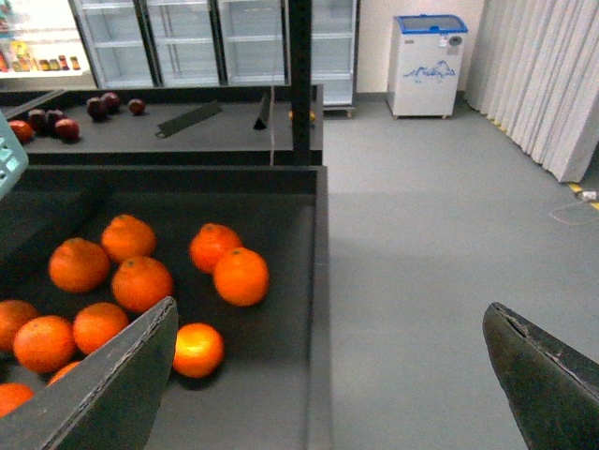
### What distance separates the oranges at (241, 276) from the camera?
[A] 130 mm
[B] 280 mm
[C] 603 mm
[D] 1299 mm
C

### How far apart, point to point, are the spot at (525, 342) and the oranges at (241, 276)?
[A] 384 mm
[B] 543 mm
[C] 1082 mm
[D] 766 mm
B

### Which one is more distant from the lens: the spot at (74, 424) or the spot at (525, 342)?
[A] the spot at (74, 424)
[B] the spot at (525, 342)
B

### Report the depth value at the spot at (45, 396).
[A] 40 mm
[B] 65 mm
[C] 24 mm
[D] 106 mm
B

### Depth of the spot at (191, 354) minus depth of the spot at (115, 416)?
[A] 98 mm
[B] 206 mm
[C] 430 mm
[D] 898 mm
C

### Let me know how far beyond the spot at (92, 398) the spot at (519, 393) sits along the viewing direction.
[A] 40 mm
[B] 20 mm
B

